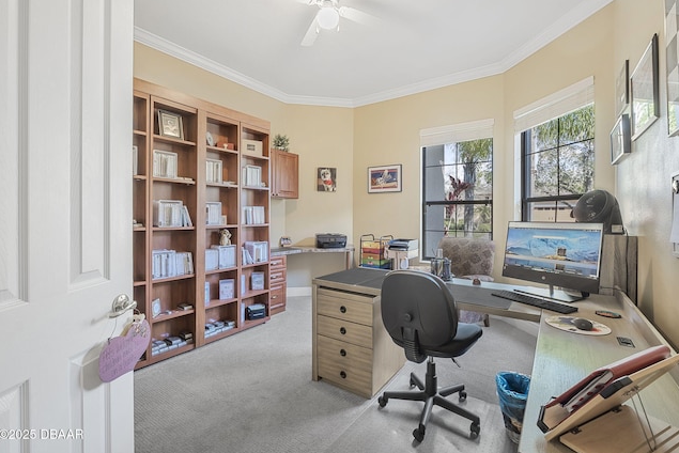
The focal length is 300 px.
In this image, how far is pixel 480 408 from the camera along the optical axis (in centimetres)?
201

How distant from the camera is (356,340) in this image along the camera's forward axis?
7.03 feet

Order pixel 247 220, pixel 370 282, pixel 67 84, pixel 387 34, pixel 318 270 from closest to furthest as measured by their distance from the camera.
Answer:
pixel 67 84 → pixel 370 282 → pixel 387 34 → pixel 247 220 → pixel 318 270

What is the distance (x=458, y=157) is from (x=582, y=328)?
3059mm

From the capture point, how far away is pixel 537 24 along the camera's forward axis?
2886 millimetres

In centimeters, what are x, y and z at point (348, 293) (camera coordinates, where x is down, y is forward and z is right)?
(49, 220, 6)

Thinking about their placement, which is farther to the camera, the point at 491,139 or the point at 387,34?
the point at 491,139

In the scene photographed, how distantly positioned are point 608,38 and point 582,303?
2.21 m

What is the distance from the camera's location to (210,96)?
364 cm

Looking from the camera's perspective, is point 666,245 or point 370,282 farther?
point 370,282

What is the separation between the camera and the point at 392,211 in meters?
4.49

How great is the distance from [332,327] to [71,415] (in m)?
1.63

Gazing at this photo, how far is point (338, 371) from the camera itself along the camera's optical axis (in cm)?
224

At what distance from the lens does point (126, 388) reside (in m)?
0.97

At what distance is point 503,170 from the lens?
11.9ft

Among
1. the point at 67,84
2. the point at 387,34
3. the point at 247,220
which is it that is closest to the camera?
the point at 67,84

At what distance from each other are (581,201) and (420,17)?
2.12m

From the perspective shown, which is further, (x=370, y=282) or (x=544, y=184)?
(x=544, y=184)

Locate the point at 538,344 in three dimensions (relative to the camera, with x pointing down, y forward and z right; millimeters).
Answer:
(487, 1249, 820)

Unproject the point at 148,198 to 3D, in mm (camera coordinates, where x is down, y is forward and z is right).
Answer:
(-245, 2608, -1652)

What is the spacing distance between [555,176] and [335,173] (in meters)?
2.85

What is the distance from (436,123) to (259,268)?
3046mm

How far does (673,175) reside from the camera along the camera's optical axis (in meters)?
1.16
